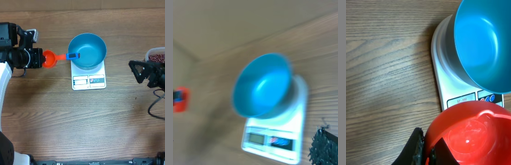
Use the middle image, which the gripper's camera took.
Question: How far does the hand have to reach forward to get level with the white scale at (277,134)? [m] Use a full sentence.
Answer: Depth-wise, along the approach, the white scale at (277,134) lies in front of the fingers by 0.190 meters.

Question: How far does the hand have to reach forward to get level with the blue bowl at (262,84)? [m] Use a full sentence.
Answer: Depth-wise, along the approach, the blue bowl at (262,84) lies in front of the fingers by 0.314 meters.

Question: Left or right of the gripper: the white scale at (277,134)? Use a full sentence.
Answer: With respect to the fingers, the white scale at (277,134) is located on the right.

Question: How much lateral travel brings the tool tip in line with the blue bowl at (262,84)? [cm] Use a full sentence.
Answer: To line the gripper up with the blue bowl at (262,84), it needs to move 5.6 centimeters right.

